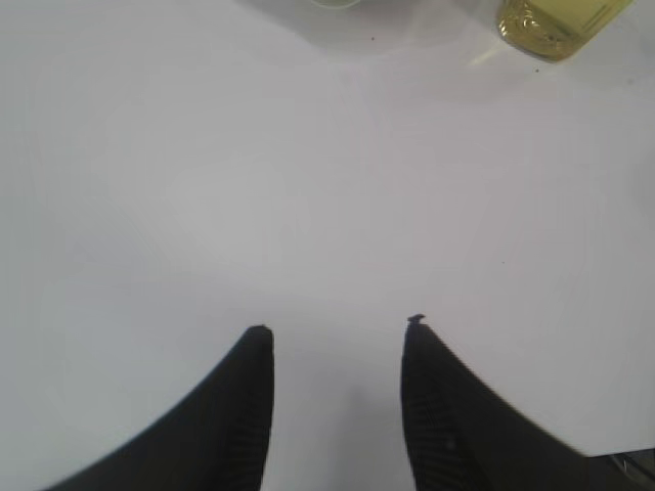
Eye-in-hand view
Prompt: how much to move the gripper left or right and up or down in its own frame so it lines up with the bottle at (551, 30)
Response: 14.1 centimeters right / 7.5 centimeters up

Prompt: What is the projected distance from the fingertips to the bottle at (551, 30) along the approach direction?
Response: about 25.5 centimeters

